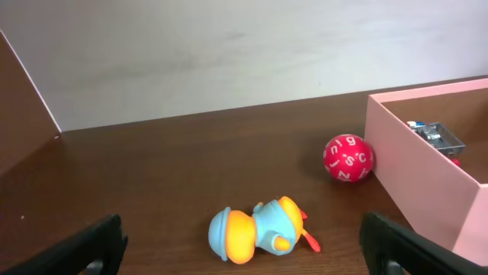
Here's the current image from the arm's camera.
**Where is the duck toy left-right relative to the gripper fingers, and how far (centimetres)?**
right 2.6

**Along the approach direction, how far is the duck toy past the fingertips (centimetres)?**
11.2

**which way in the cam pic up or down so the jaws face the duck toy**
down

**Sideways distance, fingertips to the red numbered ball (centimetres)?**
right 13.3

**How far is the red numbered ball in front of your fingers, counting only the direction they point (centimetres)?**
20.8

